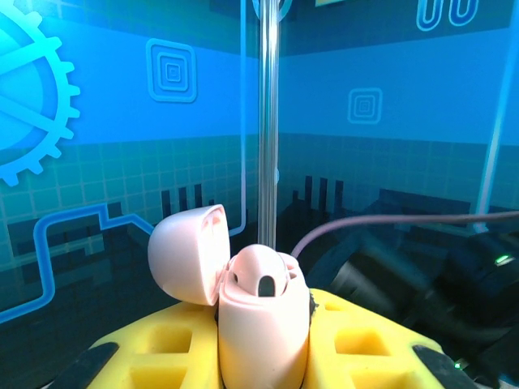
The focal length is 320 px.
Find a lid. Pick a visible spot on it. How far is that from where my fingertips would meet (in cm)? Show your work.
Where the fingertips would meet: pixel (263, 309), depth ≈ 9.3 cm
Lid: pixel (188, 246), depth ≈ 7.3 cm
Ahead = object depth − fingertip depth = 7.3 − 9.3 = -2.0 cm
Right of the fingertips ≈ -1.8 cm
Down from the fingertips ≈ -2.2 cm
Total distance = √(ahead² + right² + down²) = √((-2.0)² + (-1.8)² + (-2.2)²) = 3.5 cm
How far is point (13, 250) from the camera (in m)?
0.477
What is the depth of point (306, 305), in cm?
7.1
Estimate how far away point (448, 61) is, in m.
0.575
